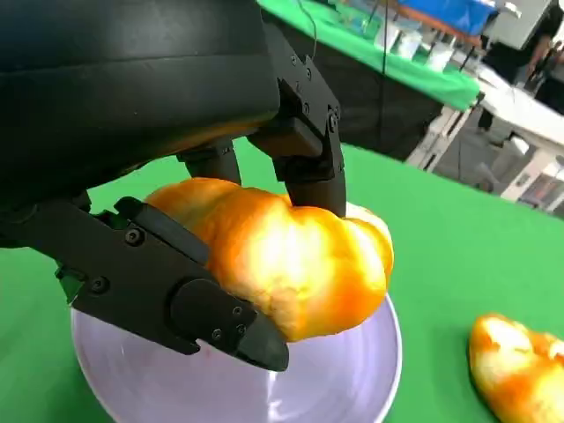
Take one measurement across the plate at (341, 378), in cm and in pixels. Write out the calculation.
True size ≈ 16.6 cm
Edge pixels: (82, 372), (401, 359)
Size in the image = √((401 − 82)² + (372 − 359)²) = 319 px
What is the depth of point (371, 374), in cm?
20.7
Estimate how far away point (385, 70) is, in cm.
85.3
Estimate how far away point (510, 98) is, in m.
1.15
